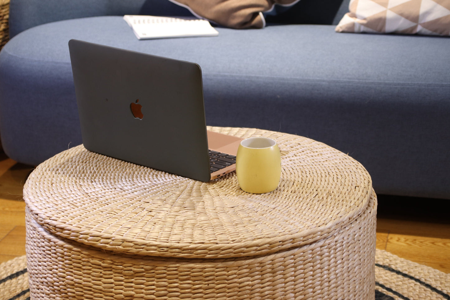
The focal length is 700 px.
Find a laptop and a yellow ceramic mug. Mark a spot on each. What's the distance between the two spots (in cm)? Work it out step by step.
Laptop: at (147, 111), depth ≈ 119.0 cm
Yellow ceramic mug: at (258, 164), depth ≈ 114.7 cm
Difference across the image ≈ 20.8 cm
Depth difference = 119.0 − 114.7 = 4.3 cm
Total distance = √(difference across the image² + depth difference²) = √(20.8² + 4.3²) = 21.2 cm
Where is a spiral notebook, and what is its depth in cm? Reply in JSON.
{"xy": [168, 26], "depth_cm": 198.4}
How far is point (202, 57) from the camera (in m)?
1.748
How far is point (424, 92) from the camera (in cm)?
157.9
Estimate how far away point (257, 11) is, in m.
2.043
